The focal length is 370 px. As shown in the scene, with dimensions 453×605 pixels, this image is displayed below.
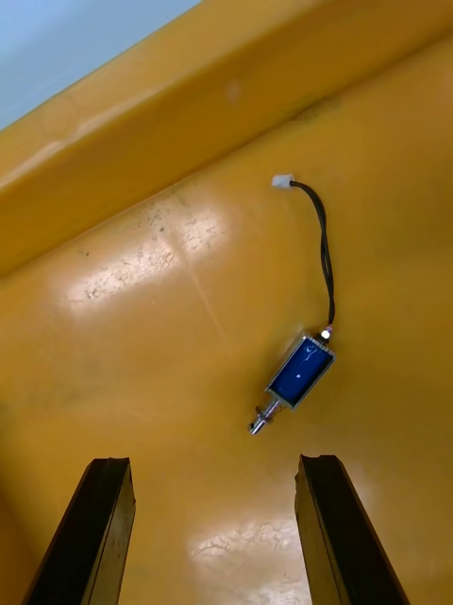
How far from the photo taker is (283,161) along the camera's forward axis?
0.16 meters

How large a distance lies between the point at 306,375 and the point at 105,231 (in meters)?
0.11

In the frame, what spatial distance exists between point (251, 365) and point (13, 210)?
0.11 m

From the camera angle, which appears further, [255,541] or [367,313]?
[255,541]

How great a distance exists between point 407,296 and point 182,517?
151mm

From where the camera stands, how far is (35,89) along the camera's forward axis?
0.17 metres

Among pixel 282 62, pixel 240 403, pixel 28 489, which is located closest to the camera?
pixel 282 62

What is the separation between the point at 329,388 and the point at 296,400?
0.065 feet

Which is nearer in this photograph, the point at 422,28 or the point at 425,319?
the point at 422,28

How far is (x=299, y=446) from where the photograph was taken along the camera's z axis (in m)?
0.17

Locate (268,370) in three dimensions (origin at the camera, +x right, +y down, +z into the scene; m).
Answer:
(0.023, 0.035, 0.169)

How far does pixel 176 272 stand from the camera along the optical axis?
0.555ft

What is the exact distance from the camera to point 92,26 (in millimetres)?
166

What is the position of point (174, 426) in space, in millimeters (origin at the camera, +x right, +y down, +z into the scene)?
(-21, 65, 179)

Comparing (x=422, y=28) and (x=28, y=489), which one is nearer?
(x=422, y=28)

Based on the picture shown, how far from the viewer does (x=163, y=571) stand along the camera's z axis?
0.626 feet

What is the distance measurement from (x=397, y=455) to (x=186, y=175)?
15.6 centimetres

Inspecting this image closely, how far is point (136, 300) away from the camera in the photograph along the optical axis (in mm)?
174

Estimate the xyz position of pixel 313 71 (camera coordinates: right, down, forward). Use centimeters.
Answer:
(3.2, -7.3, 12.1)

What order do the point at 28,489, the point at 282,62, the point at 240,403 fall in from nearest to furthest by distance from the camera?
the point at 282,62 → the point at 240,403 → the point at 28,489

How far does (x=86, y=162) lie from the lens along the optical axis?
0.11 m

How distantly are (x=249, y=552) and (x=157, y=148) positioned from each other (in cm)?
19.0

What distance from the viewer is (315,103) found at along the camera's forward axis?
0.491 ft
